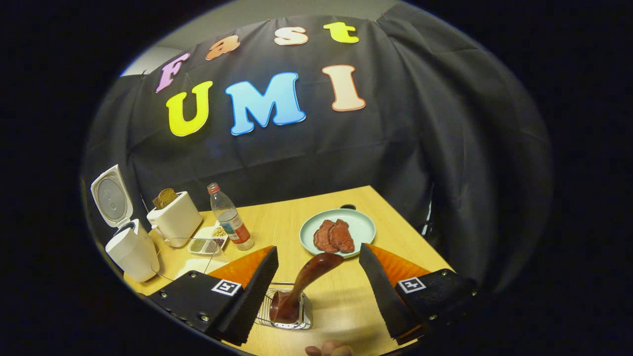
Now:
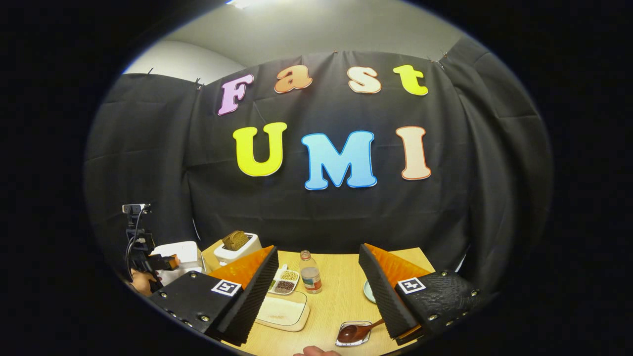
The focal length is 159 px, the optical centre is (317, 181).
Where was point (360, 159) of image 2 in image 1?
[285, 96]
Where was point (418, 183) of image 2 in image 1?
[352, 114]
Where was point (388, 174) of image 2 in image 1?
[317, 108]
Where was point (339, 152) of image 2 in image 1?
[262, 94]
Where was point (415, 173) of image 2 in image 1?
[346, 104]
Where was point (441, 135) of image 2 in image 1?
[374, 71]
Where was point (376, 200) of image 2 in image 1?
[308, 136]
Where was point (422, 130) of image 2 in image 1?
[351, 68]
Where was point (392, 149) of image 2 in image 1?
[319, 85]
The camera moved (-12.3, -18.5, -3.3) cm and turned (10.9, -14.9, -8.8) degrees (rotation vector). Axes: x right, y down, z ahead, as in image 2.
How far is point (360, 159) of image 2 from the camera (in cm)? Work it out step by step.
In image 1: (285, 96)
Lens distortion: too large to triangulate
Depth ≈ 71.2 cm
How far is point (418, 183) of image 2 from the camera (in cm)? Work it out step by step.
In image 1: (352, 114)
Lens distortion: too large to triangulate
Depth ≈ 66.2 cm
